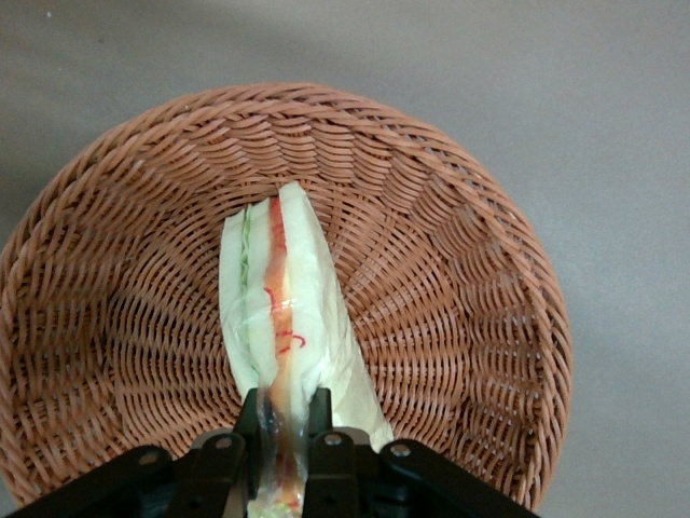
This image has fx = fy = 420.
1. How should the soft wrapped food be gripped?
Gently, without squashing it.
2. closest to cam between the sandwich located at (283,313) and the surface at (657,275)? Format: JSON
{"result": "sandwich located at (283,313)"}
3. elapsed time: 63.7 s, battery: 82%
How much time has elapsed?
The elapsed time is 63.7 s.
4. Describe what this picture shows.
A black gripper is at a wrapped sandwich in a round brown woven basket on a plain grey surface.
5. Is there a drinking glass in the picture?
No, there is no drinking glass in view.
